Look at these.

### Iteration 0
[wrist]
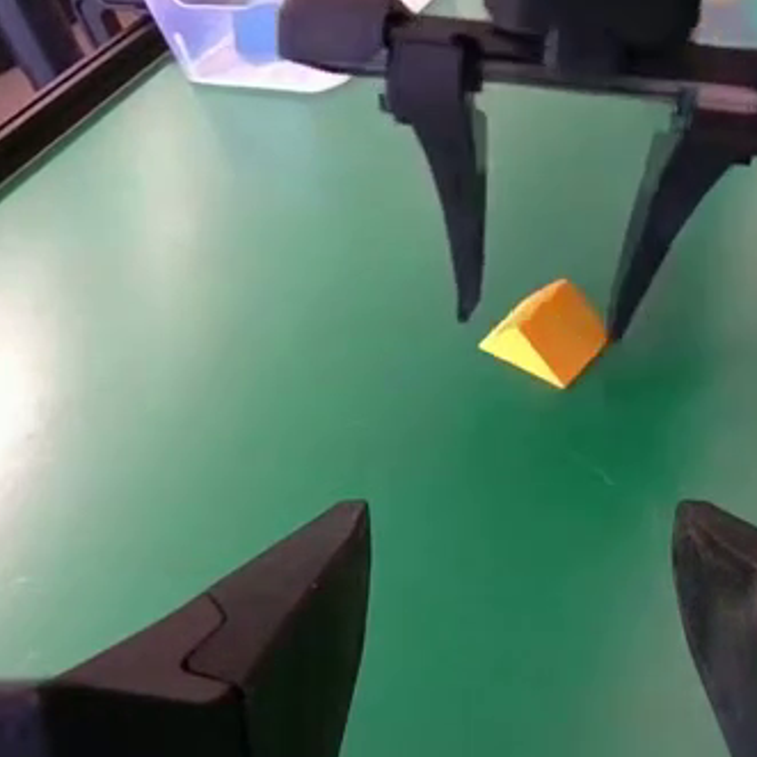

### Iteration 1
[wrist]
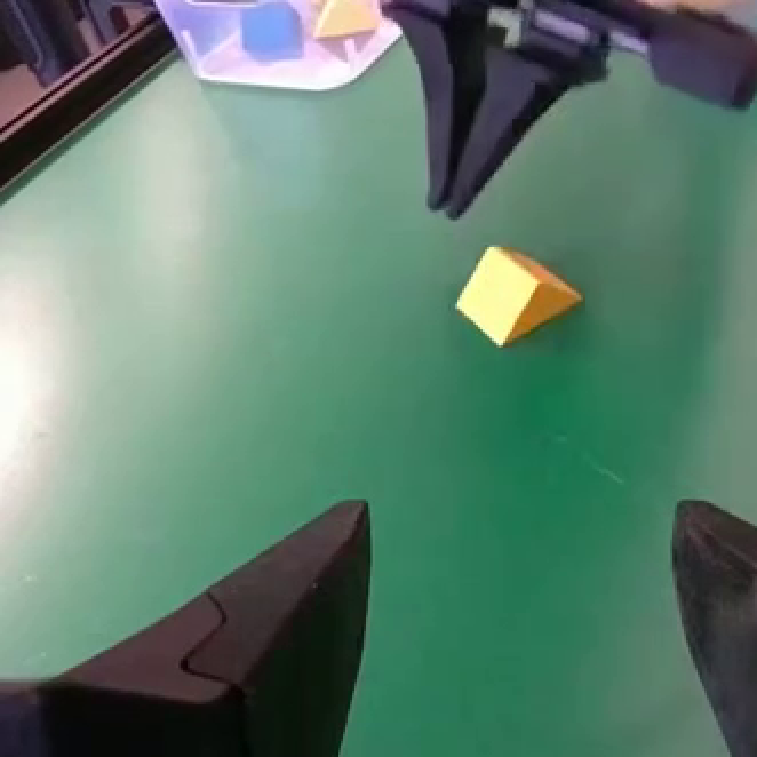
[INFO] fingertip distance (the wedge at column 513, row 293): 0.17 metres.
